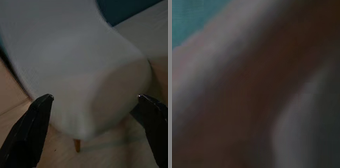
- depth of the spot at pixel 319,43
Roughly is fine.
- 8 centimeters
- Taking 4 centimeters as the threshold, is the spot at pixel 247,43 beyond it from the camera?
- yes
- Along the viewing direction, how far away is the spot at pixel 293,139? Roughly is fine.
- 7 centimeters
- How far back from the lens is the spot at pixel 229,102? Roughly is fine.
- 8 centimeters
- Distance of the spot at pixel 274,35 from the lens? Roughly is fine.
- 8 centimeters
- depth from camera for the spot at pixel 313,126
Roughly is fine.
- 7 centimeters
